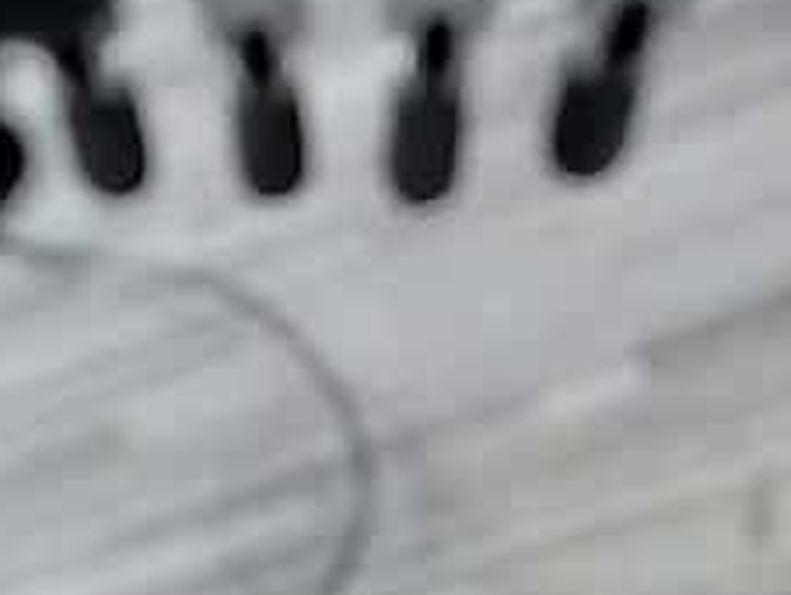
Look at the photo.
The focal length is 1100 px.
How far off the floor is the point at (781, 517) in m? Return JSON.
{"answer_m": 0.000}
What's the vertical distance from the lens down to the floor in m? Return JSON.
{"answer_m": 0.617}
